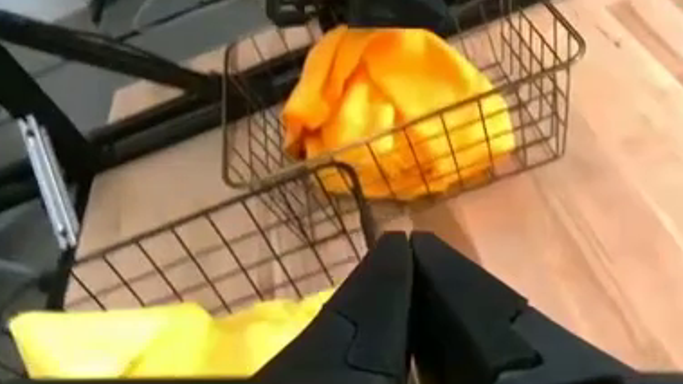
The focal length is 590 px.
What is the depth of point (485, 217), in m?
0.498
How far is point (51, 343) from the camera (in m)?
0.390
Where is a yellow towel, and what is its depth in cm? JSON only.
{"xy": [386, 76], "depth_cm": 51.6}
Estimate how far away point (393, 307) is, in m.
0.074
